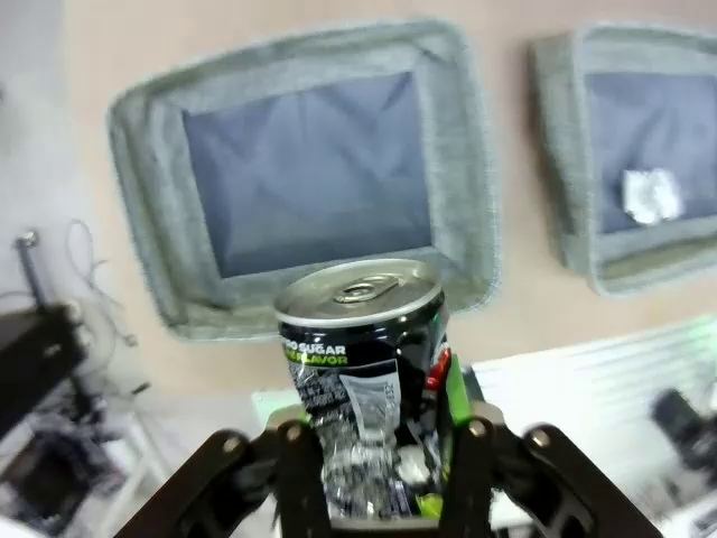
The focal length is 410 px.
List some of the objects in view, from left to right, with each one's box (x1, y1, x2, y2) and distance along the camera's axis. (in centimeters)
gray fabric basket: [108, 19, 500, 340]; 34.7 cm
gray fabric basket: [532, 24, 717, 295]; 30.3 cm

